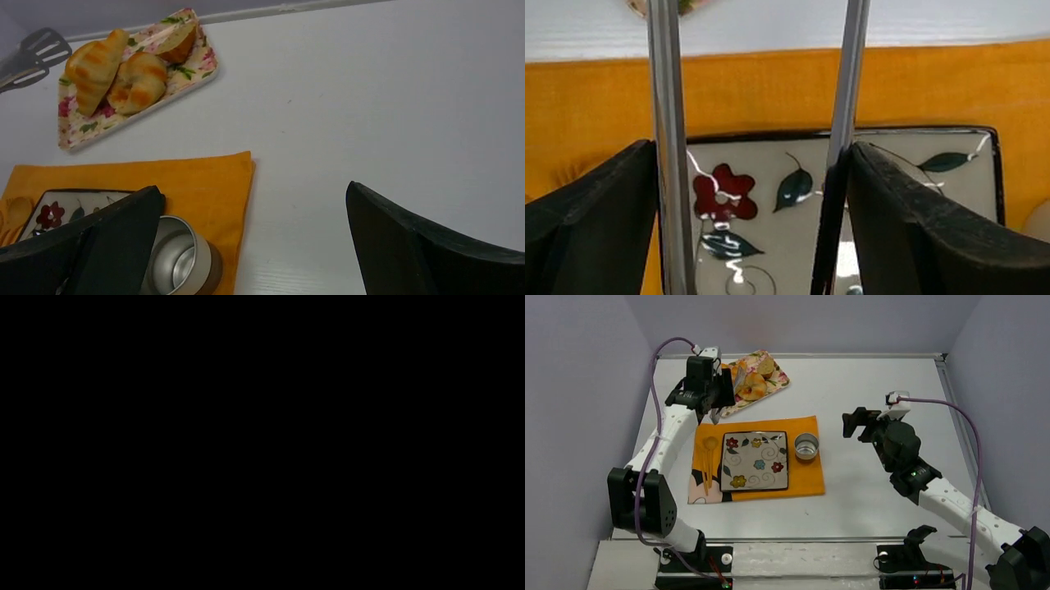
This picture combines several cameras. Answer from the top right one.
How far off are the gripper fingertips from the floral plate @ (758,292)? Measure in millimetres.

around 200 mm

